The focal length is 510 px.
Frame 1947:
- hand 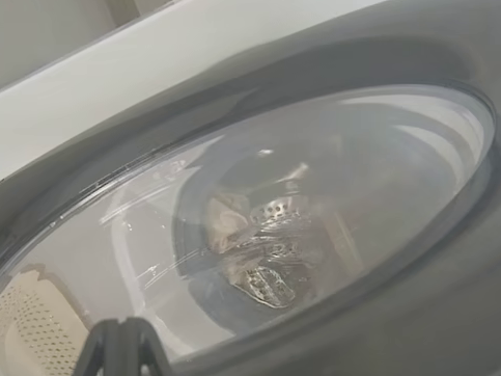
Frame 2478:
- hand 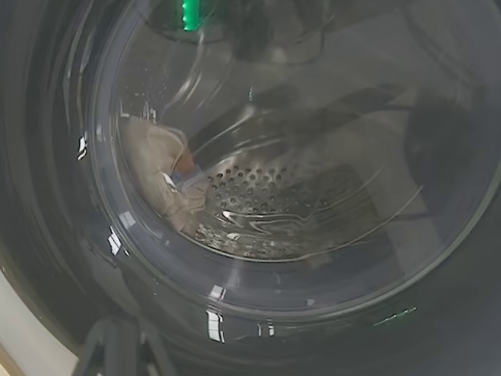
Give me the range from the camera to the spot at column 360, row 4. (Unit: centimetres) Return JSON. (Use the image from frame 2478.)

{"answer_cm": 36.2}

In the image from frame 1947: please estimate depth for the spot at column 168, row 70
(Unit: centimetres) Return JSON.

{"answer_cm": 48.3}

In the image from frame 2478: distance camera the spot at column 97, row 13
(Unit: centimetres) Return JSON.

{"answer_cm": 33.7}

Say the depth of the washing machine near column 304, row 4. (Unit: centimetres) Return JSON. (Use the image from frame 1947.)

{"answer_cm": 44.6}

